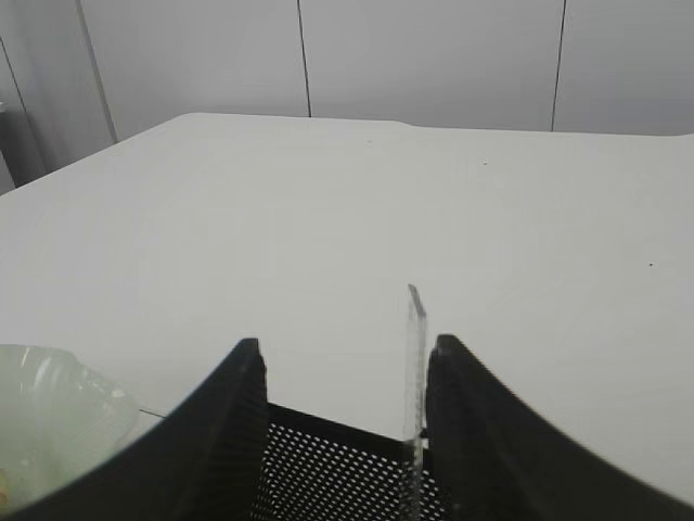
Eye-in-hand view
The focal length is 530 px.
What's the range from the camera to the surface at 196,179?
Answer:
It's 68.7 centimeters away.
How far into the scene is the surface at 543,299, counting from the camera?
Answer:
Close to 39.6 centimeters.
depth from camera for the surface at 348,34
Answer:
It's roughly 85.2 centimeters from the lens.
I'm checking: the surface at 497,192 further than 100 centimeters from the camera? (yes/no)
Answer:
No
